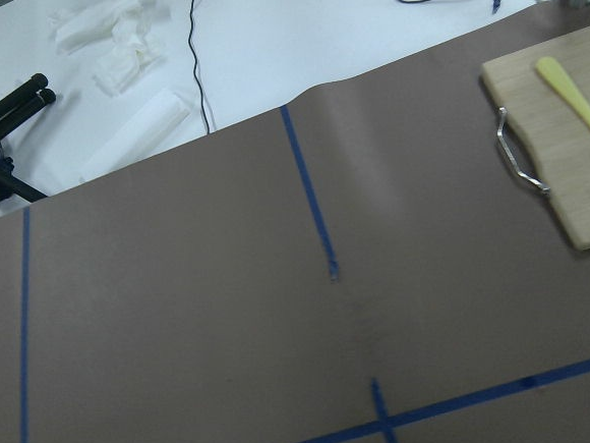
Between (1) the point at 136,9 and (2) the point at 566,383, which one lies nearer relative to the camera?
(2) the point at 566,383

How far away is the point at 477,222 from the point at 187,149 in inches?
14.83

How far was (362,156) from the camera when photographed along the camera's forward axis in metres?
0.559

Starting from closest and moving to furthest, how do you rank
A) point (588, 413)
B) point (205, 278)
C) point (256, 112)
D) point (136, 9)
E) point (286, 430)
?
point (588, 413), point (286, 430), point (205, 278), point (256, 112), point (136, 9)

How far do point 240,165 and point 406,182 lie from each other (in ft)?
0.683

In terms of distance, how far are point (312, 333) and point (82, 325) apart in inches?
11.32

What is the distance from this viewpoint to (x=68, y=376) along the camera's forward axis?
546 mm

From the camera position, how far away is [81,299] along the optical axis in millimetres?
585

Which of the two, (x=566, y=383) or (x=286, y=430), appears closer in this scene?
(x=566, y=383)

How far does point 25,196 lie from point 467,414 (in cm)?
73.8

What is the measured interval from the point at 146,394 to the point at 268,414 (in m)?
0.141

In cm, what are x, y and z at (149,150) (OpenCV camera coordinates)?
(-24.8, -12.1, 80.4)

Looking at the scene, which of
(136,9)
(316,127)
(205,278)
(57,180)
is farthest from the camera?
(136,9)

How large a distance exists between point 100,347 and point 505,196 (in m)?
0.483

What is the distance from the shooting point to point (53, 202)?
2.185ft

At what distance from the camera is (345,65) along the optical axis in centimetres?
75.8

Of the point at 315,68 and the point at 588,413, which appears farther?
the point at 315,68

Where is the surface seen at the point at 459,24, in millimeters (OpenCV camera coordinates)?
(251, -300, 729)

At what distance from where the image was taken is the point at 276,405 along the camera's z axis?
0.469 meters

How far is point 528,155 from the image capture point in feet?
1.633

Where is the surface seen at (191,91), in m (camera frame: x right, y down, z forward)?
(-0.180, -0.227, 0.827)

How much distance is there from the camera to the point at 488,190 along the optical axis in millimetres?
500

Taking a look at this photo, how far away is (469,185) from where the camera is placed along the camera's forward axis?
508 millimetres
